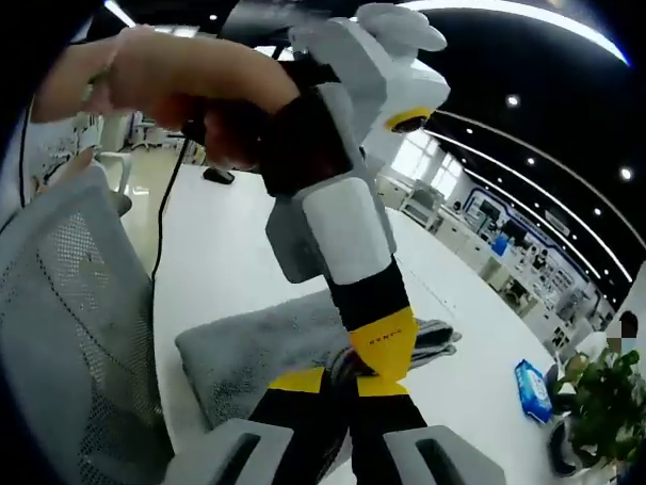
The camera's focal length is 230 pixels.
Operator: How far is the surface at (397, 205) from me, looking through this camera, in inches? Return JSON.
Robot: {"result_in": 121.1}
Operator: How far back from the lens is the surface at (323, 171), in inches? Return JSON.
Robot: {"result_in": 2.6}
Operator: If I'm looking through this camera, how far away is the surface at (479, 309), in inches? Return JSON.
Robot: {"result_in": 21.9}
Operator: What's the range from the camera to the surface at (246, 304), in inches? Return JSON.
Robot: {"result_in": 10.4}
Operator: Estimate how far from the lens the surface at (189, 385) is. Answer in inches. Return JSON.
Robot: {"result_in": 5.7}
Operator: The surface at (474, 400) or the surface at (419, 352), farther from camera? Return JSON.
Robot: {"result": "surface at (474, 400)"}
